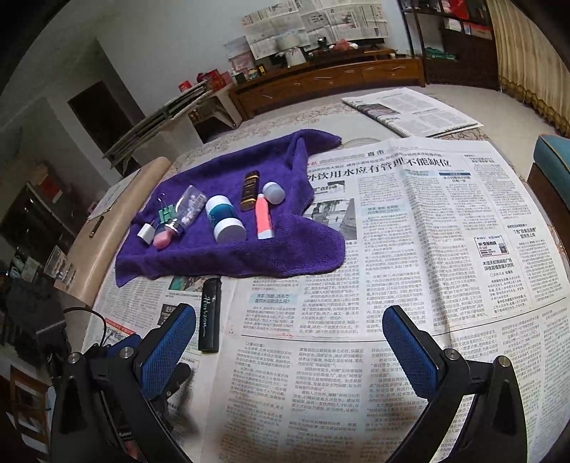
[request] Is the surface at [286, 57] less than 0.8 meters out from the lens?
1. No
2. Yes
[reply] 1
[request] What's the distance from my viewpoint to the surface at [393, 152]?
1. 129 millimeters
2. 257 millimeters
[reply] 2
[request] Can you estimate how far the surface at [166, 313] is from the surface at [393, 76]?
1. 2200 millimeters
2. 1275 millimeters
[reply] 1
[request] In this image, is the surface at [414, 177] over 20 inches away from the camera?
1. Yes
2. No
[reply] 2
